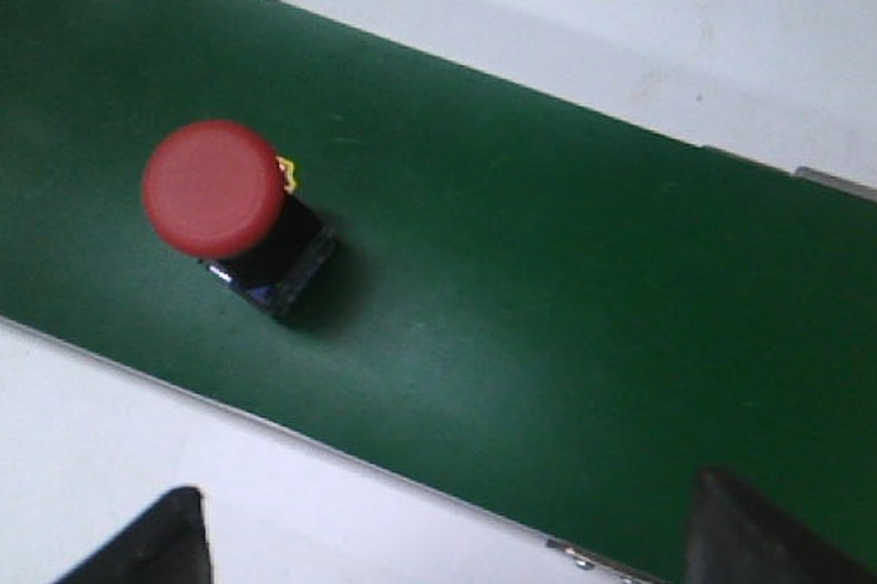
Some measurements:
open gripper how much for the round red button at <213, 178>?
3.7 centimetres

Please tell me the depth of the round red button at <213, 178> as seen from the camera.
22.6 centimetres

